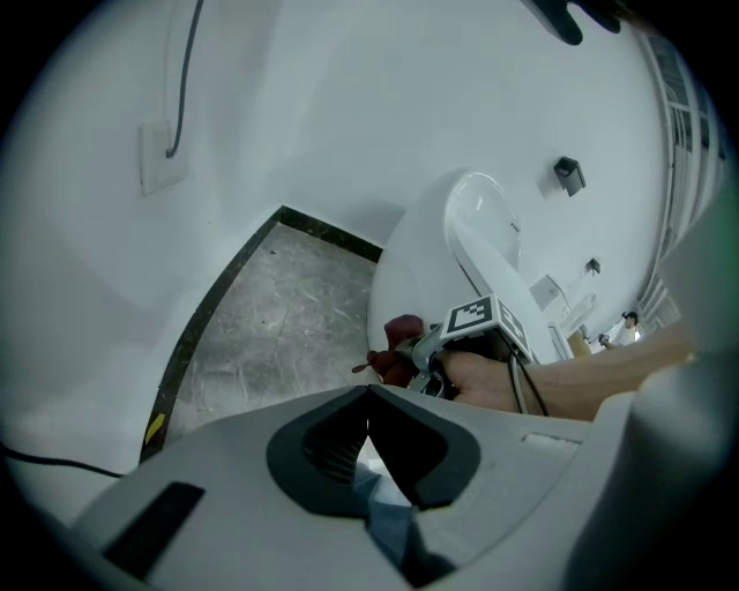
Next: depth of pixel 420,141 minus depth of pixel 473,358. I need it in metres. 0.381
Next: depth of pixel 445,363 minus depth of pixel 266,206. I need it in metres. -0.404
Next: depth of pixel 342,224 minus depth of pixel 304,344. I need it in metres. 0.316
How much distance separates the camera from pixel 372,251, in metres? 0.891
